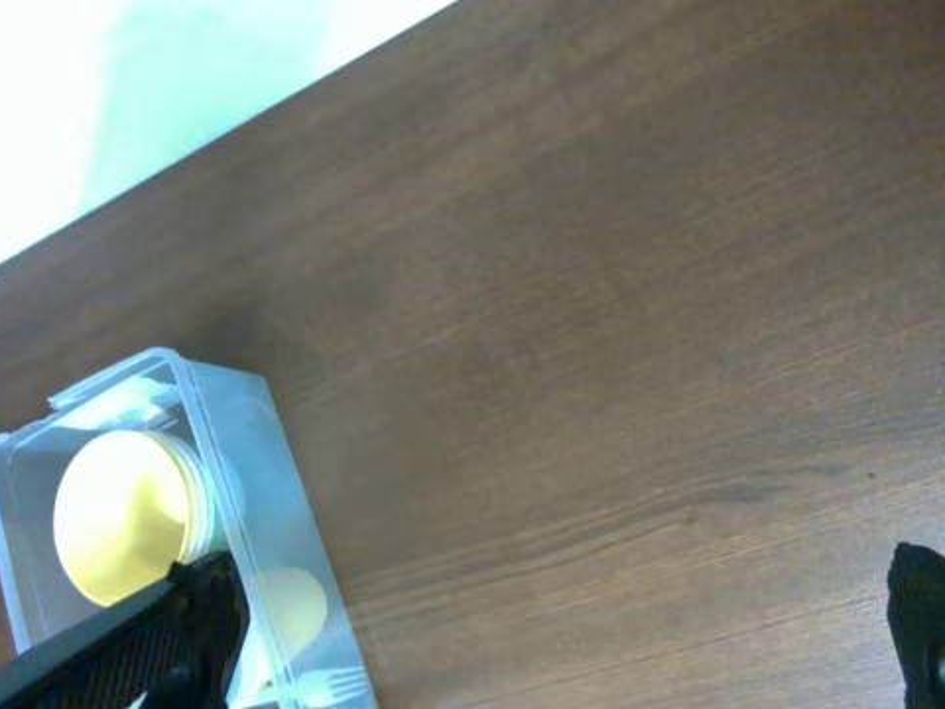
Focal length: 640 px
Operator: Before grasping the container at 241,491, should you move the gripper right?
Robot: no
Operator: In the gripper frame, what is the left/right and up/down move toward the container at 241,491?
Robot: left 20.4 cm and down 18.3 cm
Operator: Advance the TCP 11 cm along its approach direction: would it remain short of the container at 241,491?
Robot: yes
